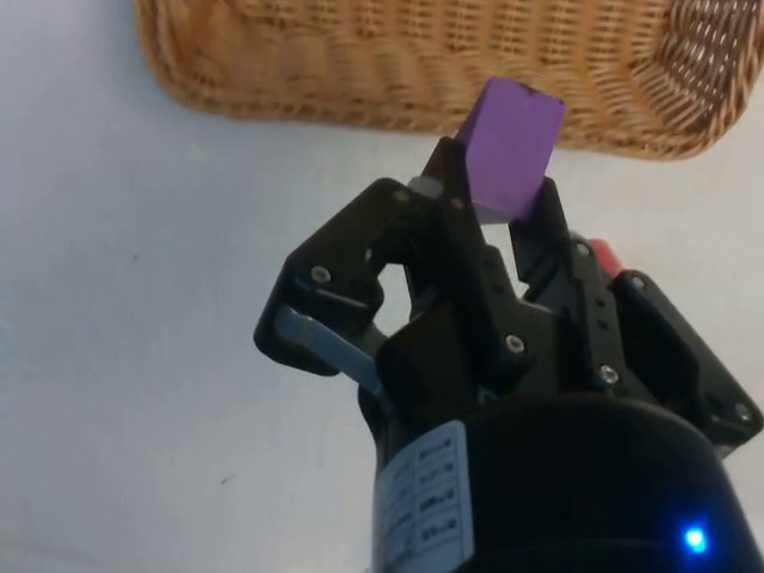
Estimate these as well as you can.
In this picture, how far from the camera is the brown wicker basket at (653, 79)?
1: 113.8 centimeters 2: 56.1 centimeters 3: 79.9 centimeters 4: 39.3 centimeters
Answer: 4
